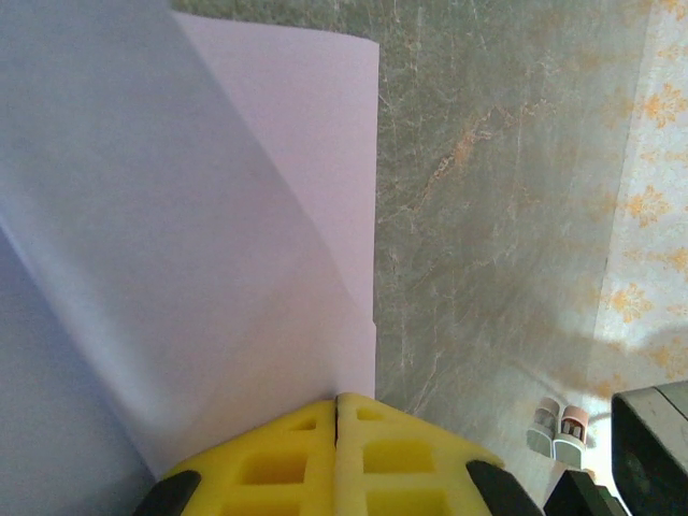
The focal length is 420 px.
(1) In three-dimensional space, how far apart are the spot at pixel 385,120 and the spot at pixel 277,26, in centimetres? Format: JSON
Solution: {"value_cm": 3.7}
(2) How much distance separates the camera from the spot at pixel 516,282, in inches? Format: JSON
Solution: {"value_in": 8.5}
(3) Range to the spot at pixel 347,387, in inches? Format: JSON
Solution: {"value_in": 4.2}
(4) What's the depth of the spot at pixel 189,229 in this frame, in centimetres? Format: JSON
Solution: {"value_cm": 6.3}
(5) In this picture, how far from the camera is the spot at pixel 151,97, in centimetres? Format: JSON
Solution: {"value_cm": 5.6}
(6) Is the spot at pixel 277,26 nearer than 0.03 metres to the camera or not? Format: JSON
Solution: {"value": false}
